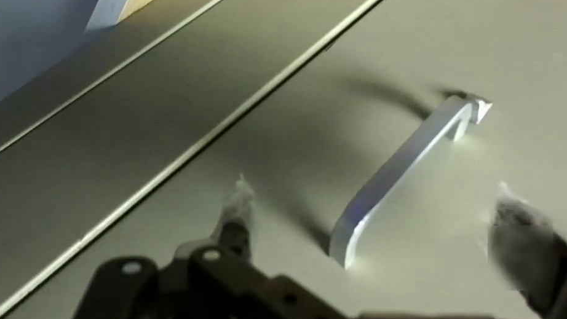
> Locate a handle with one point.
(404,165)
